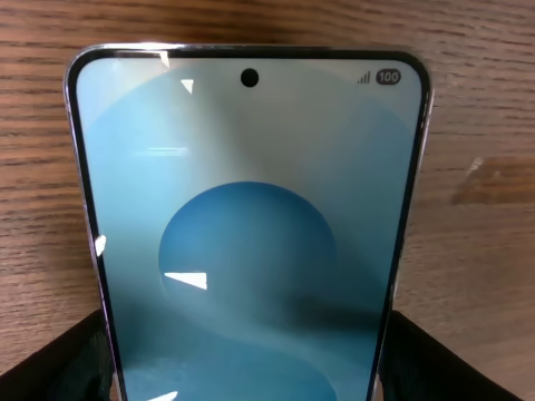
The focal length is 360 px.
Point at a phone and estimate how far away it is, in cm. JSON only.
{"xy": [249, 144], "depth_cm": 6.7}
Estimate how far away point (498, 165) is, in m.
0.120
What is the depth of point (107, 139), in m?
0.065
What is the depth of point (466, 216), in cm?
12.5
